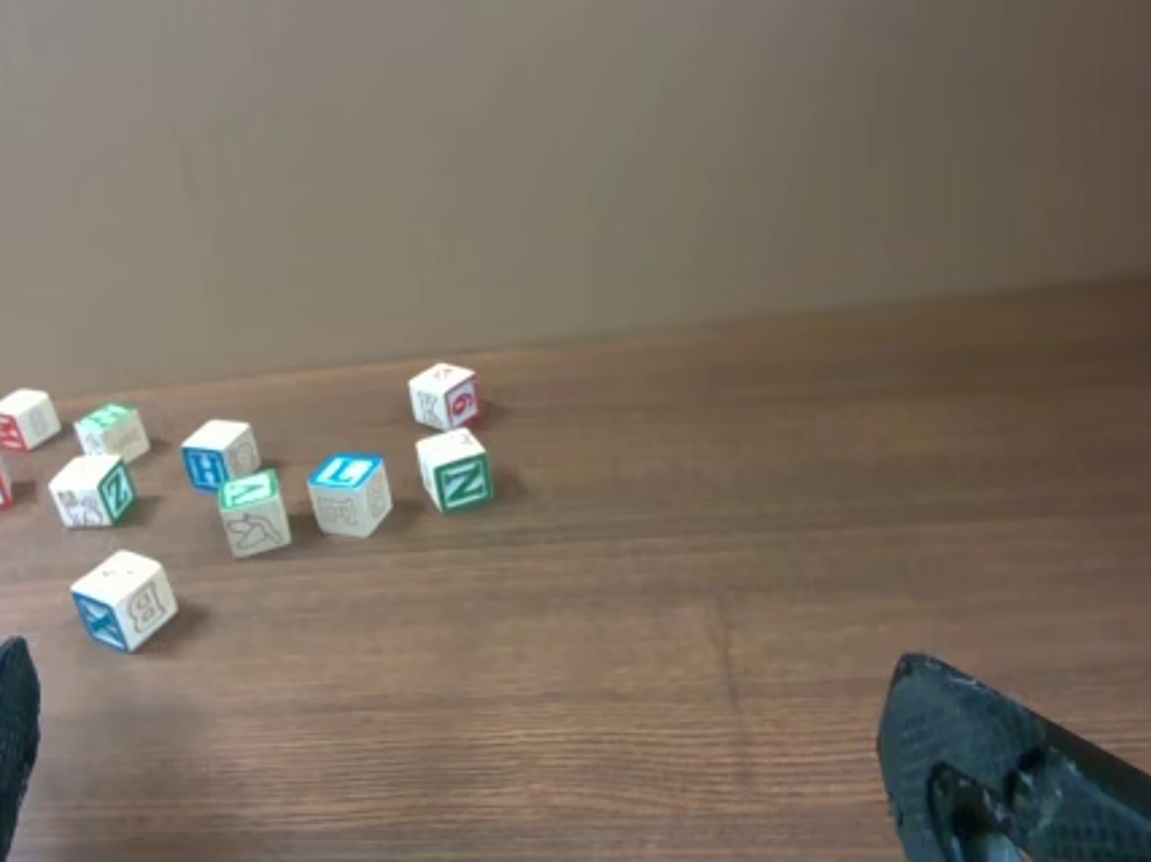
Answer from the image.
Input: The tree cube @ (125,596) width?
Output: 4.3 cm
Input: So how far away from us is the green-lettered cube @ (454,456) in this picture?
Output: 45.1 cm
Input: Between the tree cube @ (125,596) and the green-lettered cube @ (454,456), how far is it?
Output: 16.9 cm
